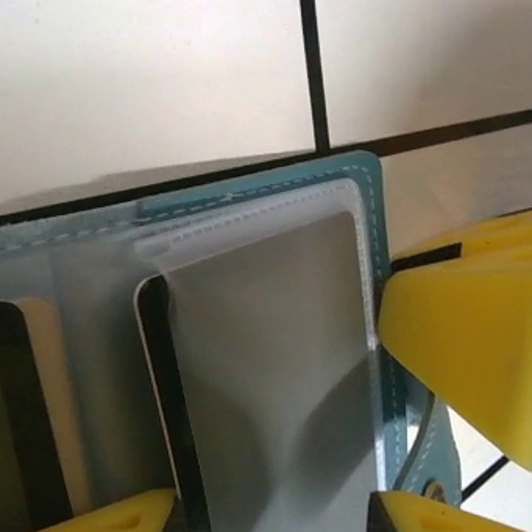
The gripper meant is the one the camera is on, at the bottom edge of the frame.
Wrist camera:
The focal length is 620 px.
left/right distance from the fingertips to the grey card at (x=269, y=417)
(Unit: cm)
left 0.2 cm
how much further forward from fingertips to the grey card at (x=269, y=417)
(Unit: cm)
2.2 cm
